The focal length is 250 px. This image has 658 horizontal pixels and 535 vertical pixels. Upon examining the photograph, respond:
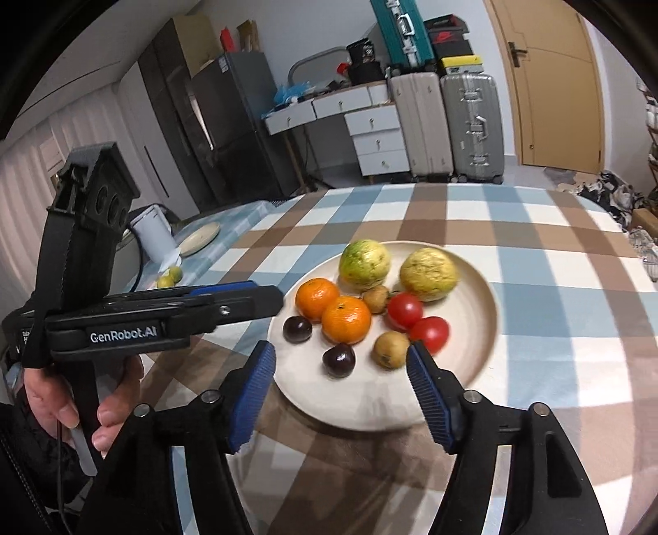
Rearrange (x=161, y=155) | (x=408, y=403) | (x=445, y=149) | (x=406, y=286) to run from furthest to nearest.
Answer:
(x=161, y=155) → (x=445, y=149) → (x=406, y=286) → (x=408, y=403)

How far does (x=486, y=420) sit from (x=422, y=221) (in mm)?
339

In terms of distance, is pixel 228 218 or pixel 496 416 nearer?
pixel 496 416

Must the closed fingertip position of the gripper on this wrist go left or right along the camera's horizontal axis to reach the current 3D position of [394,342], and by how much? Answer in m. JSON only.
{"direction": "right", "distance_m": 0.039}

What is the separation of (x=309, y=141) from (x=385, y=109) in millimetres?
1090

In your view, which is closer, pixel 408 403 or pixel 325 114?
pixel 408 403

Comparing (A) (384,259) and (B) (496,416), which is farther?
(A) (384,259)

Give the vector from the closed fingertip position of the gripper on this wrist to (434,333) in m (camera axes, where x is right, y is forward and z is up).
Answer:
(0.070, 0.053, 0.000)

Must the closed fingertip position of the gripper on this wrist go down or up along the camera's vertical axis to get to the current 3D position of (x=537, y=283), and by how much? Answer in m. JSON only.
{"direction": "up", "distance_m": 0.038}

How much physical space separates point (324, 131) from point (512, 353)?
252.4 cm

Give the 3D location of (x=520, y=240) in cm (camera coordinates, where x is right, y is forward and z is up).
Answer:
(23.6, 27.0, 5.9)

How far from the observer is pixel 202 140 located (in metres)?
2.137

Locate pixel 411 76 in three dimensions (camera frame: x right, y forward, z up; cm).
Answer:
(45.3, 116.3, 133.6)

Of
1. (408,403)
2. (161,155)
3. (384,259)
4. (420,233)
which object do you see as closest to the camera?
(408,403)

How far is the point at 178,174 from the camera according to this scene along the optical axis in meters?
2.632

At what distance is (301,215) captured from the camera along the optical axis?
508 mm

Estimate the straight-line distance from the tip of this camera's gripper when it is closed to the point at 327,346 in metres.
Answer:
0.106

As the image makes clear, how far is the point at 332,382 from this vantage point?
20.2 cm

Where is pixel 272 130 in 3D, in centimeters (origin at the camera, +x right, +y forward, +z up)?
(-57.9, 178.4, 130.2)

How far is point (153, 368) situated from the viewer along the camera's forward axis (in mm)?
273

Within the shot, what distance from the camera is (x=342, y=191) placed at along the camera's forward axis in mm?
554

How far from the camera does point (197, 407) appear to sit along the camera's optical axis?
68mm

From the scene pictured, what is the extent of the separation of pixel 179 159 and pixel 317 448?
3548 millimetres

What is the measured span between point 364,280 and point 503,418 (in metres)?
0.195

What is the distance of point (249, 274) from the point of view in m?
0.384

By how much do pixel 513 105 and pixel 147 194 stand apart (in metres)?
4.495

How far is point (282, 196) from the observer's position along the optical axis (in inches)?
89.64
